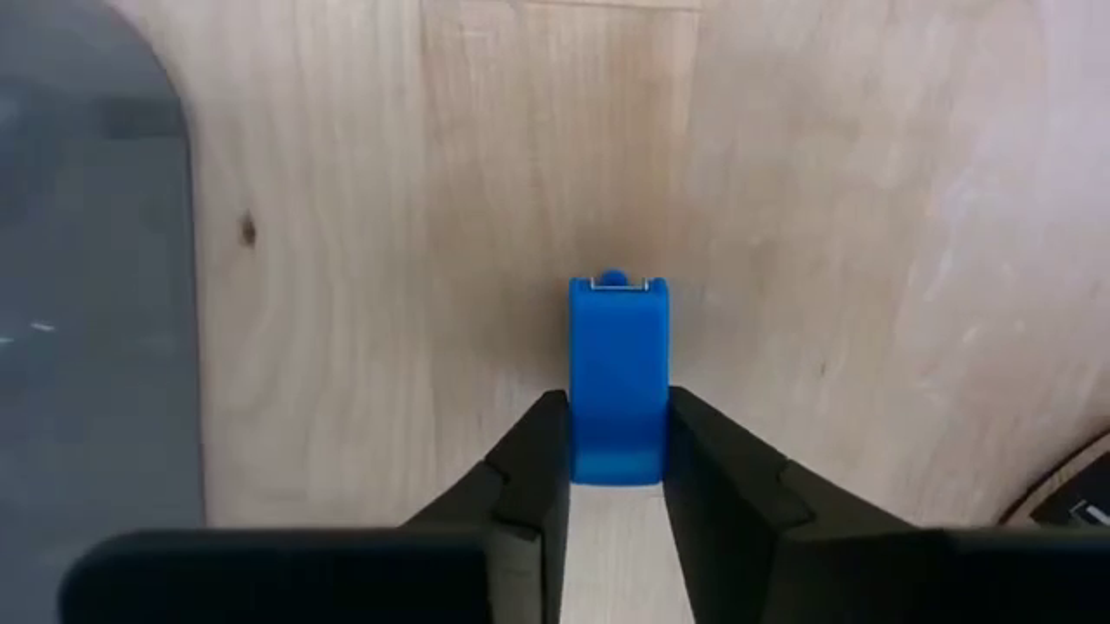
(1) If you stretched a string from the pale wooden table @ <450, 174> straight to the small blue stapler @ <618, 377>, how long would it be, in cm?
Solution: 4.8
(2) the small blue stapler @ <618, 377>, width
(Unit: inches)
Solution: 0.7
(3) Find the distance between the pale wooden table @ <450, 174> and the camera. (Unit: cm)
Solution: 10.3
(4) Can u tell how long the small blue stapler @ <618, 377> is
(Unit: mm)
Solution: 39
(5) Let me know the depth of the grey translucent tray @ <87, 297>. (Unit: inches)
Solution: 4.3
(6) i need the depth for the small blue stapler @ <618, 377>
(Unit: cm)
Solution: 9.7
